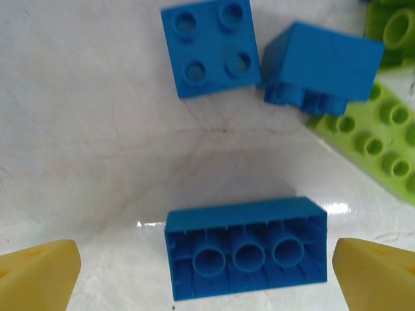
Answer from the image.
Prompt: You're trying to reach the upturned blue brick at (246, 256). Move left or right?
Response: right

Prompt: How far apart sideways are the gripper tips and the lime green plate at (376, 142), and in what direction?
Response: right: 2.9 inches

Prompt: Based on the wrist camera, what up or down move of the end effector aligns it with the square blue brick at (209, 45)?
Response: up: 2.7 inches

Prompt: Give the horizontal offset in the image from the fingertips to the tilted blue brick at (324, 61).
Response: right: 1.5 inches

